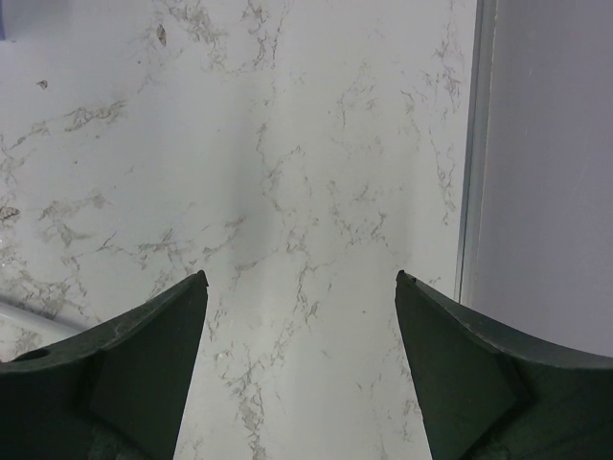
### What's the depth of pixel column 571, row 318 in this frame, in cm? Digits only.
32.6

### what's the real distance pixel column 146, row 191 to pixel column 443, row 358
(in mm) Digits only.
220

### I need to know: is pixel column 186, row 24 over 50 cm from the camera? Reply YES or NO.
NO.

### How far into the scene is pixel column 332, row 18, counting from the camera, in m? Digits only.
0.302

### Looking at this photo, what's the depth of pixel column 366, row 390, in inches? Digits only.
12.7

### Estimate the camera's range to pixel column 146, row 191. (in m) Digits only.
0.252

